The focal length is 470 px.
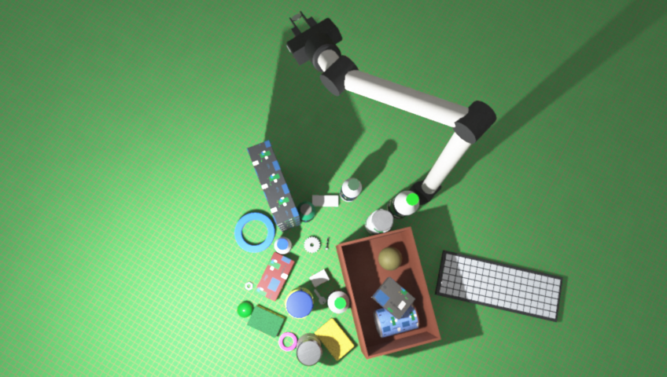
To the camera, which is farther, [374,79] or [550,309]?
[550,309]

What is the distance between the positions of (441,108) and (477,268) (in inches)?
26.90

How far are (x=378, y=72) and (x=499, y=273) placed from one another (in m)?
0.700

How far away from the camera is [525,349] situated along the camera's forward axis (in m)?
1.331

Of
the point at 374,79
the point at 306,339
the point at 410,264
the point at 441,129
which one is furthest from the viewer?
the point at 441,129

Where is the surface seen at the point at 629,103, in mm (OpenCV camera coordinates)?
(934, -269, 1473)

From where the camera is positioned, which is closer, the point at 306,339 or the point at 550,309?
the point at 306,339

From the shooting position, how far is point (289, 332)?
4.224ft

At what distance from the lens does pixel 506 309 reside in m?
1.333

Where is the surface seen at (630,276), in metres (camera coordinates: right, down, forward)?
(0.879, 0.260, 1.383)

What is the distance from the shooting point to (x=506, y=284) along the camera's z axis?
1.341 meters

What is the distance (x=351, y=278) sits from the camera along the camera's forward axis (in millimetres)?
1333

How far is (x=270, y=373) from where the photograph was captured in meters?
1.282

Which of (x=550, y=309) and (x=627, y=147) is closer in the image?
(x=550, y=309)

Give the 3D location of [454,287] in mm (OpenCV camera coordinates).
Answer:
(344, 281, 1332)

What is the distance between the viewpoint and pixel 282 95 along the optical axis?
4.636 ft

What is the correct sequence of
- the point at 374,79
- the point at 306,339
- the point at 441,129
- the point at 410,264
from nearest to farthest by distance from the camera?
1. the point at 374,79
2. the point at 306,339
3. the point at 410,264
4. the point at 441,129

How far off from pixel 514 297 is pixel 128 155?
1.187 meters

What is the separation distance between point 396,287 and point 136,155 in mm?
831

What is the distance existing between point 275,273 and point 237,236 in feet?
0.494

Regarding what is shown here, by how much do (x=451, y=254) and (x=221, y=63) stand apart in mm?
893

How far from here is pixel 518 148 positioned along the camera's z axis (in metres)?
1.428

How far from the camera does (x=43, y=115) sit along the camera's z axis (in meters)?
1.362
